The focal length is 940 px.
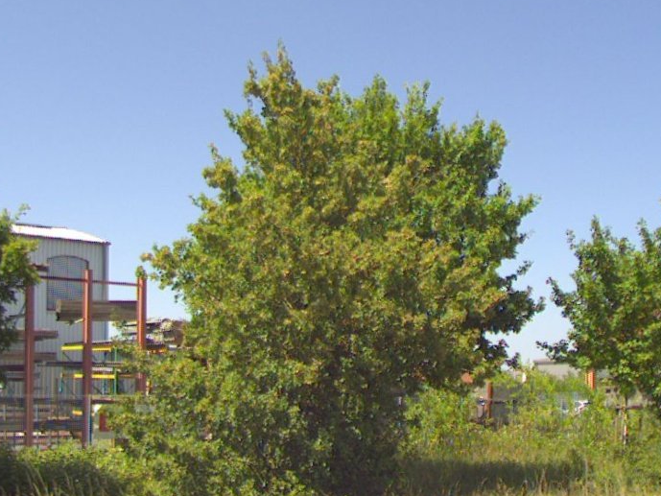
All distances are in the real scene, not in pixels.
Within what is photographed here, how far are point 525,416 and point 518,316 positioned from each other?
36.9ft

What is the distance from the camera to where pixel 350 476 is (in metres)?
12.2

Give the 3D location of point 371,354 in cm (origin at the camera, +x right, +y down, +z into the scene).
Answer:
(51, 130, 1188)

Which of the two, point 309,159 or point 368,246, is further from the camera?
point 309,159

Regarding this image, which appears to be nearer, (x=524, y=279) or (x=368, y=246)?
(x=368, y=246)

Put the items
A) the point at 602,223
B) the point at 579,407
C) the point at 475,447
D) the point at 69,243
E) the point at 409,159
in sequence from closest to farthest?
the point at 409,159 < the point at 602,223 < the point at 475,447 < the point at 579,407 < the point at 69,243

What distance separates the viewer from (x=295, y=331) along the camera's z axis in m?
12.8

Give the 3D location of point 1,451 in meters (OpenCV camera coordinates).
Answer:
(-6.09, 3.58, 16.83)

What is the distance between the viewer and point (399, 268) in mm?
11784

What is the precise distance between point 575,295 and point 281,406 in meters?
11.1

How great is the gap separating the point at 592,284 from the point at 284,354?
28.4 feet

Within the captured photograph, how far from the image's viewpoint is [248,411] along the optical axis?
1185cm

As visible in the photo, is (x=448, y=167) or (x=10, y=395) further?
(x=10, y=395)

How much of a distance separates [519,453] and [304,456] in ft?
41.5

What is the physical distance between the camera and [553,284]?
20662 millimetres

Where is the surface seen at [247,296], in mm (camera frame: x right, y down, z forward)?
(-1084, 622, 12250)

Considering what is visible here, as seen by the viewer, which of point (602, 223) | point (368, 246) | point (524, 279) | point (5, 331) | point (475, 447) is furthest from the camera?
point (475, 447)

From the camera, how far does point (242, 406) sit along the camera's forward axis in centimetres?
1273

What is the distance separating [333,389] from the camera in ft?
40.0

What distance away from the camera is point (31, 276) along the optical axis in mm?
15513

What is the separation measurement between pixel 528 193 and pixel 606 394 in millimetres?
14949

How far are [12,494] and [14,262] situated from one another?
12.7 feet

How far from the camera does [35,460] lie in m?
15.8
